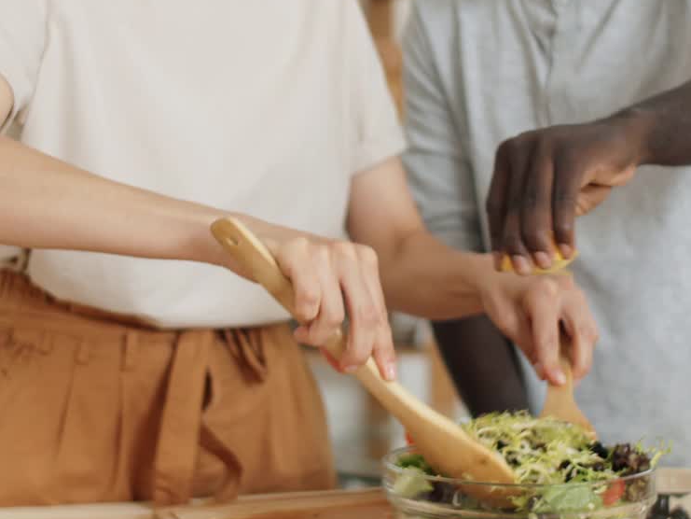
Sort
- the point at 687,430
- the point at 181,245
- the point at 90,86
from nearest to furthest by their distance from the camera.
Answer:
the point at 181,245, the point at 90,86, the point at 687,430

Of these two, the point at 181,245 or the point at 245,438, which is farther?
the point at 245,438

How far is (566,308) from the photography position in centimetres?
122

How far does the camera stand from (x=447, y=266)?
54.3 inches

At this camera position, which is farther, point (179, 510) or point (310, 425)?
point (310, 425)

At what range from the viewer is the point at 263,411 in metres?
1.37

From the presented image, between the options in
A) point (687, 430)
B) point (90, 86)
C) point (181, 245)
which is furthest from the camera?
point (687, 430)

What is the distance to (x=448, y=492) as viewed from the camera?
0.95m

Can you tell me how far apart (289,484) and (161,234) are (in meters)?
0.47

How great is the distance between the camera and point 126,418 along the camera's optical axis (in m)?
1.31

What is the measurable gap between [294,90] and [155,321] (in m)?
0.31

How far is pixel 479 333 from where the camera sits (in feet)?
5.21

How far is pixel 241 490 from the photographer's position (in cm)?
135

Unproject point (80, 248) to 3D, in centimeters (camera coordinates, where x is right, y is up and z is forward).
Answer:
(-22, 1, 104)

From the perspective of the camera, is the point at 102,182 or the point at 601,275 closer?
the point at 102,182

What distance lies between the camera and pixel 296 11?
4.70 ft

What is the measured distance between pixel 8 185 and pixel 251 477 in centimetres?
49

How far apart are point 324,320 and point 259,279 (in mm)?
59

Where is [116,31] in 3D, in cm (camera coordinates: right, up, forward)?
(-24, 24, 130)

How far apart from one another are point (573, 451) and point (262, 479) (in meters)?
0.49

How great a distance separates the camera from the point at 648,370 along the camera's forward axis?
1.56m

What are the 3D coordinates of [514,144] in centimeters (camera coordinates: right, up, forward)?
(15, 10, 113)

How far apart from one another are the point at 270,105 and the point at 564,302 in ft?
1.31
